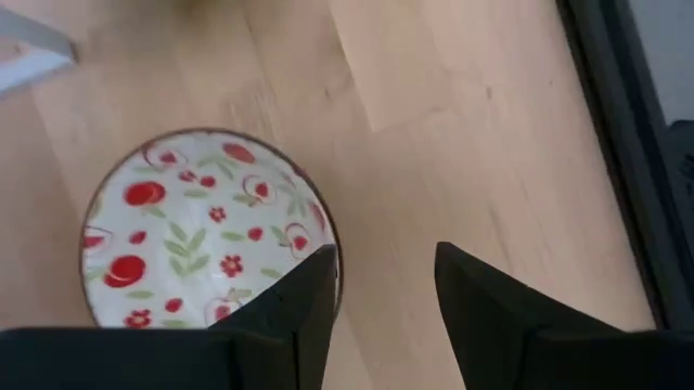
How far sideways must you move the gripper to be aligned with the patterned bowl at pixel [206, 220]?
a) 9cm to the left
b) 9cm to the right
a)
Along the approach vector, what's the offset from the TCP to the patterned bowl at pixel [206, 220]?
a) 13cm
b) 8cm
b)
